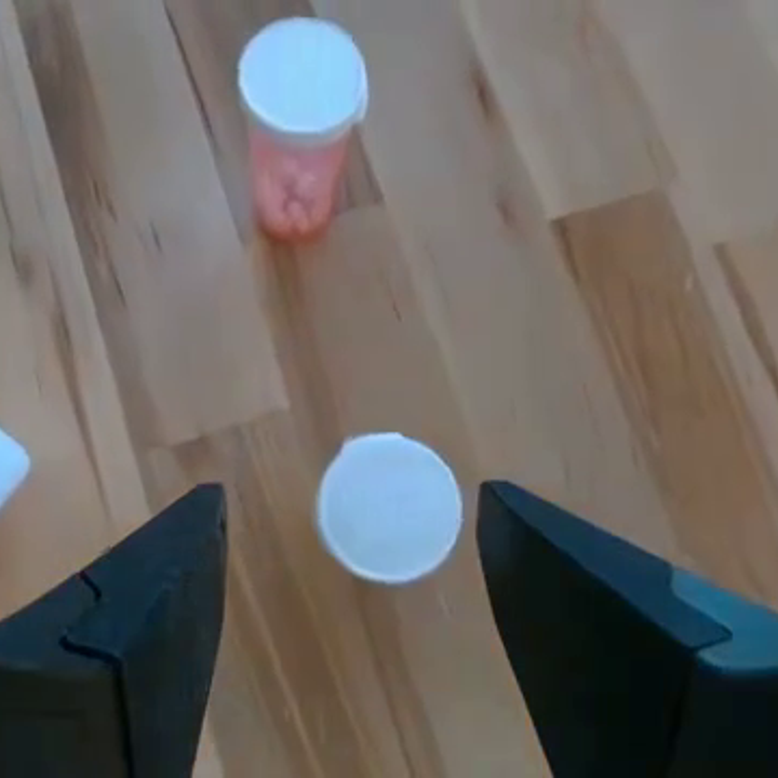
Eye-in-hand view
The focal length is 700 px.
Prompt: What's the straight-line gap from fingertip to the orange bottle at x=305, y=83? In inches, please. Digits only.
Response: 3.5

